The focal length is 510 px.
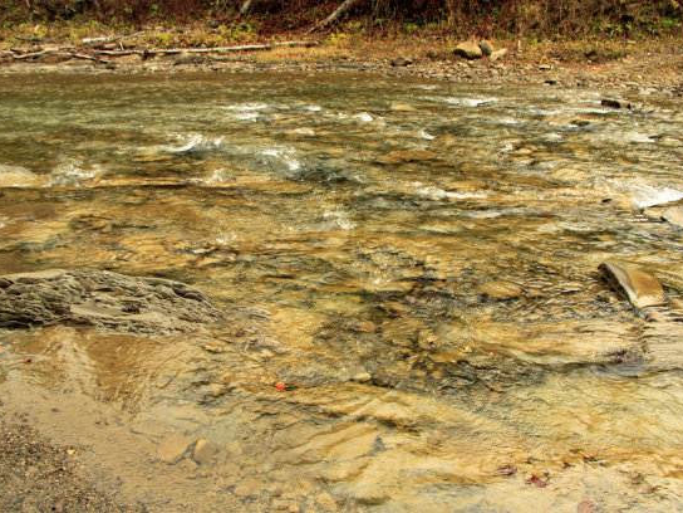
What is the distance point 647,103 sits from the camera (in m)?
9.10

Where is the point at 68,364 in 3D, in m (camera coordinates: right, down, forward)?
(-1.24, 0.49, 2.31)

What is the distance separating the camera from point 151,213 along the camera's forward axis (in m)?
4.33

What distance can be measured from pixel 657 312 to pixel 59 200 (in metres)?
4.78

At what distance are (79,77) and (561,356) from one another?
567 inches

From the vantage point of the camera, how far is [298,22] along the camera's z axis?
18.7 m

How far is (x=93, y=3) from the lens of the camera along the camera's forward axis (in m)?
21.8

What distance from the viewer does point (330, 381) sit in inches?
91.7

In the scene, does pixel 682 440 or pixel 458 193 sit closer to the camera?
pixel 682 440

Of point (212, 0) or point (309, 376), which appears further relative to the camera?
point (212, 0)

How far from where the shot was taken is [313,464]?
1.86 meters

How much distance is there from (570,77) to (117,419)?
40.9ft

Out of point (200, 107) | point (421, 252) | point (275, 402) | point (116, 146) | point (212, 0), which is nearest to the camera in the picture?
point (275, 402)

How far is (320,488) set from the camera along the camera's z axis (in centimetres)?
175

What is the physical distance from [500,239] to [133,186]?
3.49 metres

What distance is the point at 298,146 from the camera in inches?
251

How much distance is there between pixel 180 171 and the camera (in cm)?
550

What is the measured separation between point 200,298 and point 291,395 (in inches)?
37.6

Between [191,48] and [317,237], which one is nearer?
[317,237]

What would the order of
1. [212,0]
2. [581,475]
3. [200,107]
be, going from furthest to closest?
[212,0], [200,107], [581,475]

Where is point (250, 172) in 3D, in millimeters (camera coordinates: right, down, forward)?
(-981, -900, 5483)

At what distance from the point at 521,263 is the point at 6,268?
135 inches

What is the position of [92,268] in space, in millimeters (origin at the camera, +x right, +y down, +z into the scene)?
(-1640, 78, 3343)
